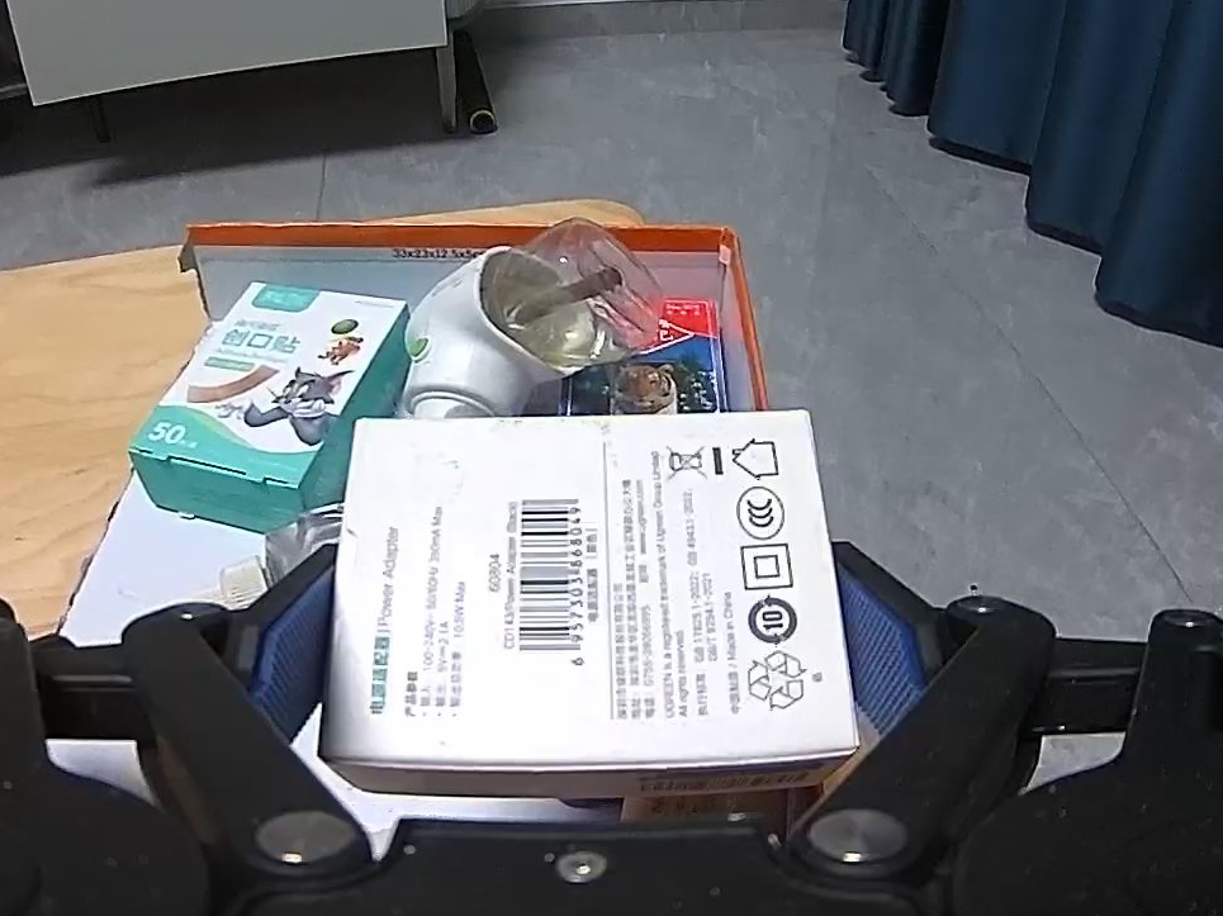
Input: Let's figure out how wide the white adapter box at column 589, row 589 is.
Output: about 6.7 centimeters
Input: So how far away from us is the white adapter box at column 589, row 589 in this picture?
Output: about 12.1 centimeters
